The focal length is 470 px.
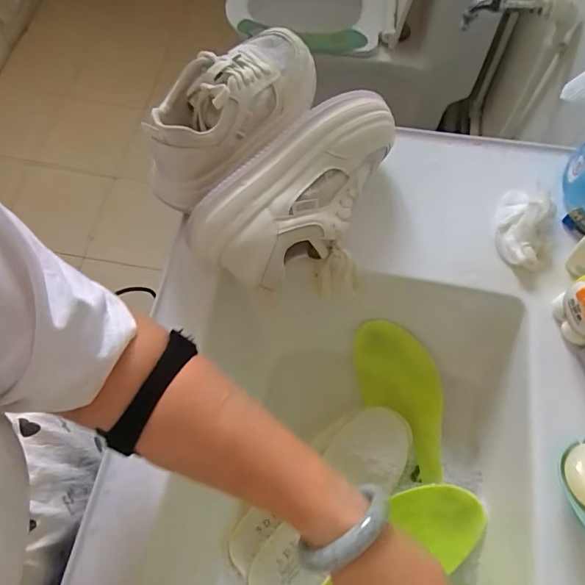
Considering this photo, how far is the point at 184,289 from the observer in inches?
21.20

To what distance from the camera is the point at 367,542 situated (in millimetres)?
281

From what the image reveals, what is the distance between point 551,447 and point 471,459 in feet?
0.283

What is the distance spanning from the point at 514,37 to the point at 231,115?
102.5 centimetres

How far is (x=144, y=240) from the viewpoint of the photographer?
5.078 ft

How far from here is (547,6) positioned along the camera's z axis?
2.518 ft

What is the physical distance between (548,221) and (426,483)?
1.027ft

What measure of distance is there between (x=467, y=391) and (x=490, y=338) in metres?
0.069

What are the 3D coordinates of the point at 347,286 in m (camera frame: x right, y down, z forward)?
(0.060, -0.007, 0.508)

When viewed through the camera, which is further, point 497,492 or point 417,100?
point 417,100

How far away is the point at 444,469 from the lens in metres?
0.525

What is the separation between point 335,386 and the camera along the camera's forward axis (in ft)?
1.833

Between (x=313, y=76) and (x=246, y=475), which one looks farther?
(x=313, y=76)

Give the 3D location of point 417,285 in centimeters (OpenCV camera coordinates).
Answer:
(13.3, -0.7, 49.7)

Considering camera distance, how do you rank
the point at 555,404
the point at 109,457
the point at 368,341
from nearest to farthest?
1. the point at 109,457
2. the point at 555,404
3. the point at 368,341

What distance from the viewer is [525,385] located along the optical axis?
1.592 feet

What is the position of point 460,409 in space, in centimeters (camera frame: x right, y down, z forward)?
(19.0, 13.3, 52.7)

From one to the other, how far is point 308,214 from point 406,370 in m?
0.217

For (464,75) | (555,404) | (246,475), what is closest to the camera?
(246,475)

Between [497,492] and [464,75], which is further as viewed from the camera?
[464,75]

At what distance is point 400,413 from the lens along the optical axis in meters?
0.532

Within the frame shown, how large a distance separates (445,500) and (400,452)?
64 mm

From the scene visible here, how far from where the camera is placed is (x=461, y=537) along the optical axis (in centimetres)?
47.4
